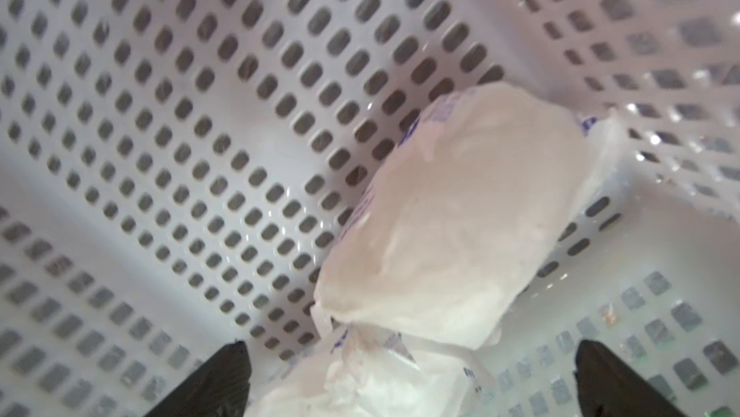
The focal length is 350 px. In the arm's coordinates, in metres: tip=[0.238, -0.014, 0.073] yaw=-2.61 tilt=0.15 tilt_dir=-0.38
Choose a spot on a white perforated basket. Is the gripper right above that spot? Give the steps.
White perforated basket: at (192, 32)
Spot straight below the gripper: (414, 311)
Gap right in the picture ≈ -0.090 m
Gap up in the picture ≈ 0.078 m
Picture right, in the arm's axes = (cos(yaw), sin(yaw)) = (cos(-2.61), sin(-2.61)) = (-0.862, -0.507)
Picture up, in the arm's axes = (-sin(yaw), cos(yaw)) = (0.507, -0.862)
Move = gap right * picture right + gap up * picture up = -0.090 * (-0.862, -0.507) + 0.078 * (0.507, -0.862) = (0.117, -0.022) m
Target = tip + move = (0.238, -0.014) + (0.117, -0.022) = (0.355, -0.036) m
Distance to move = sqrt(0.117^2 + (-0.022)^2) = 0.119 m
Lined up (within 0.02 m)? 0.119 >= 0.02, so no
